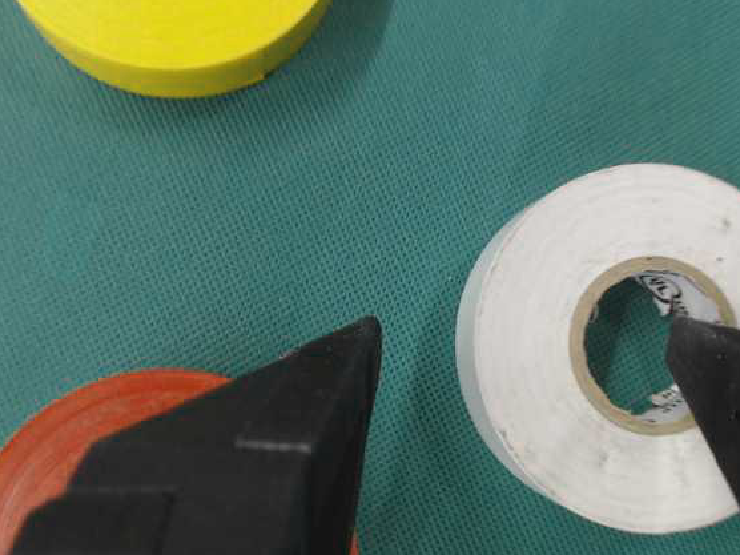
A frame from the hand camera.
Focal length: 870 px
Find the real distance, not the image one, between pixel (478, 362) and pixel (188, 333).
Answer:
It comes to 6.3 centimeters.
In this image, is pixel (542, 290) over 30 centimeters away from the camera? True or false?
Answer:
false
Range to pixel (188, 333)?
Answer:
The depth is 18.7 centimeters.
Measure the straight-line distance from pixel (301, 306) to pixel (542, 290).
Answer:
About 5.2 centimeters.
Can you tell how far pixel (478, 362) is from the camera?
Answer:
It's about 17.4 centimeters away.
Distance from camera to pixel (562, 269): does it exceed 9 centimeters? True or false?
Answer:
true
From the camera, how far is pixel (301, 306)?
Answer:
Roughly 19.0 centimeters.
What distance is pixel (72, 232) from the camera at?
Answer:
It's about 18.7 centimeters away.
